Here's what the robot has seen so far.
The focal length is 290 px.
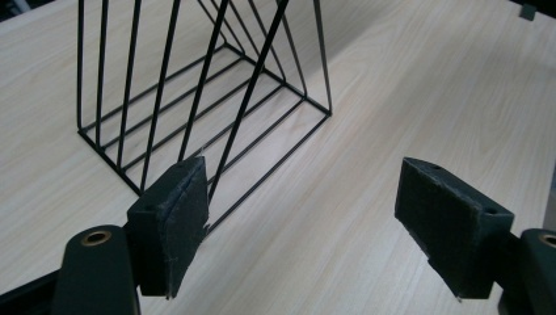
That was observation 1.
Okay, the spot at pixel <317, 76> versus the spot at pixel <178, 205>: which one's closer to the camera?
The spot at pixel <178, 205>
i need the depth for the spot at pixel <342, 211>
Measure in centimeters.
25.3 cm
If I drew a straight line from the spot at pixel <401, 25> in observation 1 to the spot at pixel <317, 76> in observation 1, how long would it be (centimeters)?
17.8 cm
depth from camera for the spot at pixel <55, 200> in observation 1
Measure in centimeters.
23.4 cm
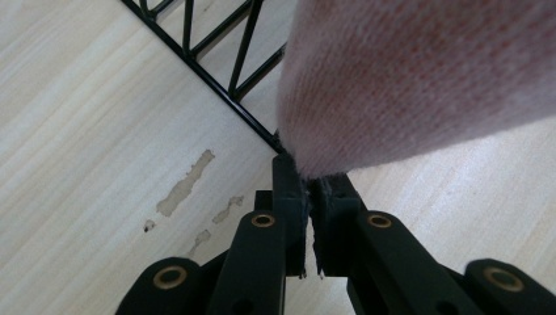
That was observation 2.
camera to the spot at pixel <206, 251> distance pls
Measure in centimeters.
13.9 cm
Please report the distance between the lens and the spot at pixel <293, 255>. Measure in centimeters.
8.2 cm
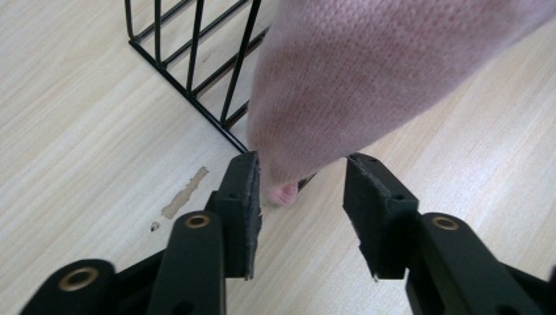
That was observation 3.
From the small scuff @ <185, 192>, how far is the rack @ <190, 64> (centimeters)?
7.8 cm
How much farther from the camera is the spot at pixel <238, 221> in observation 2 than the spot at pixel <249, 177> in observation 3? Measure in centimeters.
5.6 cm
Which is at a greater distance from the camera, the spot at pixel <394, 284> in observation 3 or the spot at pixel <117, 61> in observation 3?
The spot at pixel <117, 61> in observation 3
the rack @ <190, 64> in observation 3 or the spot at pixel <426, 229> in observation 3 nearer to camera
The spot at pixel <426, 229> in observation 3
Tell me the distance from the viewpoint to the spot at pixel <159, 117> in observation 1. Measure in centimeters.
28.8 cm
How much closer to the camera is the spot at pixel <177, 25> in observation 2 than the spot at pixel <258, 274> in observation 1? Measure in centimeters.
6.4 cm
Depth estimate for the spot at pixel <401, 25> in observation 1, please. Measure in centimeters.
41.1 cm
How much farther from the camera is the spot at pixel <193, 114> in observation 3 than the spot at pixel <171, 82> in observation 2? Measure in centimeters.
4.3 cm
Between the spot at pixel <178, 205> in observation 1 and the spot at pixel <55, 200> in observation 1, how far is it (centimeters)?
22.6 cm
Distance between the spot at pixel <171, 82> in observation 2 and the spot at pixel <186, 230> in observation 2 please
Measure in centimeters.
7.8 cm
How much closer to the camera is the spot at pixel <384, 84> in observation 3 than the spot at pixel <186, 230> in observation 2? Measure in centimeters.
7.6 cm
